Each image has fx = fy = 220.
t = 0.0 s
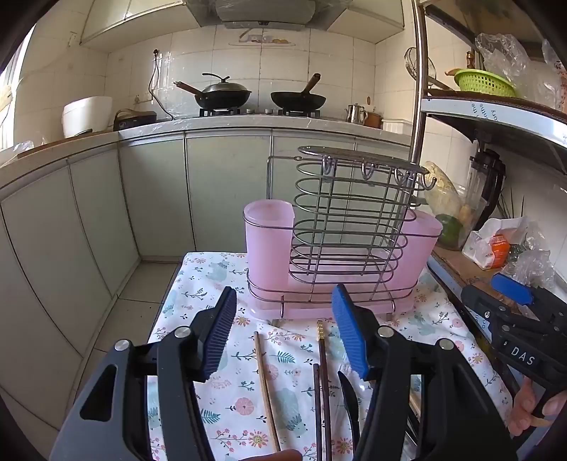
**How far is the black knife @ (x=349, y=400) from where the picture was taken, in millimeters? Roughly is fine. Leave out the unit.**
192

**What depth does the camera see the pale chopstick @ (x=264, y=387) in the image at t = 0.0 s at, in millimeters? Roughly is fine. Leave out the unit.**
208

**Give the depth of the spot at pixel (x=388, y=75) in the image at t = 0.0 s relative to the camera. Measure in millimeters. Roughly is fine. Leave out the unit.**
1074

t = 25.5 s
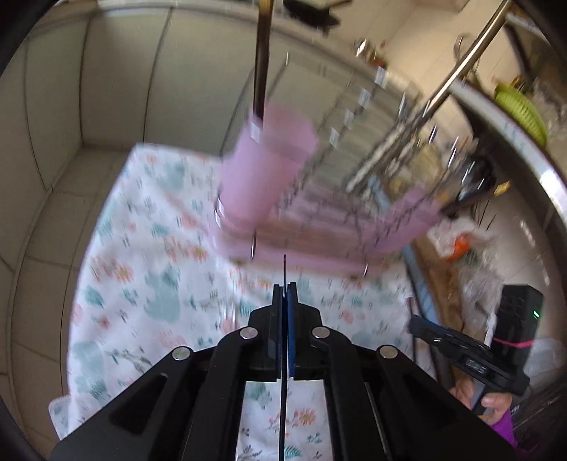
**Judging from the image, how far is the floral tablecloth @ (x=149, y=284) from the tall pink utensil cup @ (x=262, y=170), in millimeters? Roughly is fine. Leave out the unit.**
163

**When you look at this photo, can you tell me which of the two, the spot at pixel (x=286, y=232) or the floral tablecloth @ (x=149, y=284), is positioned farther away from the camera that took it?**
spot at pixel (x=286, y=232)

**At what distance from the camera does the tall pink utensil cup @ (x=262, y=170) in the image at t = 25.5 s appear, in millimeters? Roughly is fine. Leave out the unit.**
170

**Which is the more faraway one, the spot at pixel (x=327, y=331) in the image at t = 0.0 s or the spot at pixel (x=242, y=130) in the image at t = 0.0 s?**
spot at pixel (x=242, y=130) in the image at t = 0.0 s

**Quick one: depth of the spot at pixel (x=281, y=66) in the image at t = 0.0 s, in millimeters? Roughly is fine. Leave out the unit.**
1164

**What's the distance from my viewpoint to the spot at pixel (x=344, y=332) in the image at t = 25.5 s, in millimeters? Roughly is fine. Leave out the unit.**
268

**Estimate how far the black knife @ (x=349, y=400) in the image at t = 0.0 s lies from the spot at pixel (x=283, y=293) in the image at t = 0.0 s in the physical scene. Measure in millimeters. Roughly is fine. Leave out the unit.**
176

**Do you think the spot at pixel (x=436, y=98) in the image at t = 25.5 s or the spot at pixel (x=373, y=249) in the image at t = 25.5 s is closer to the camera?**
spot at pixel (x=373, y=249) in the image at t = 25.5 s

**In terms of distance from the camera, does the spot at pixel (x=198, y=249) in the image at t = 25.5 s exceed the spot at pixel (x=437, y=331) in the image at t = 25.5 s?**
yes

